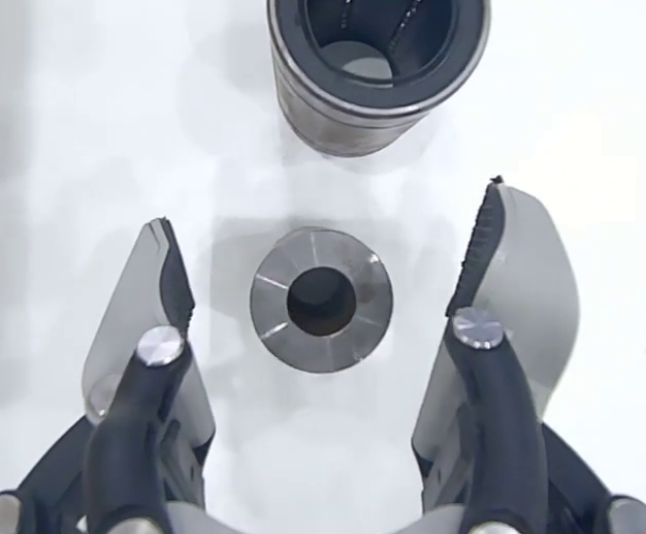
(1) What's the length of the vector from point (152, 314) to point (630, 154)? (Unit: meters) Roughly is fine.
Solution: Roughly 0.18 meters.
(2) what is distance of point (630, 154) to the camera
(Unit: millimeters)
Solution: About 184 millimeters from the camera.
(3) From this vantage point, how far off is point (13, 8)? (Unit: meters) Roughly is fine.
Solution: I'd estimate 0.17 meters.
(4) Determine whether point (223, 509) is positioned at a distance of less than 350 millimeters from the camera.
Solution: yes
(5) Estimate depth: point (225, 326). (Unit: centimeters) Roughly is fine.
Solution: Looks like 18 centimeters.
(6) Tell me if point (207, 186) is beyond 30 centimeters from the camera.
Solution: no
